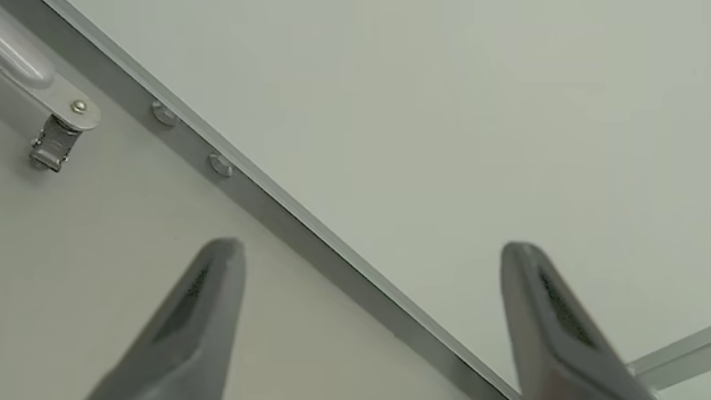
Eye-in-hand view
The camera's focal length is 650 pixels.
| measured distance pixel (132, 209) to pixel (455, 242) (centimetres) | 38.1 |
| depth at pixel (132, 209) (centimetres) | 71.3 |
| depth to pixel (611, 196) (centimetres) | 72.6 |
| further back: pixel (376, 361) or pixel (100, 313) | pixel (376, 361) |
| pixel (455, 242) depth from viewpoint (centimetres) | 79.3 |
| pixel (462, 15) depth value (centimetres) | 63.5 |
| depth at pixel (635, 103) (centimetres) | 66.0 |
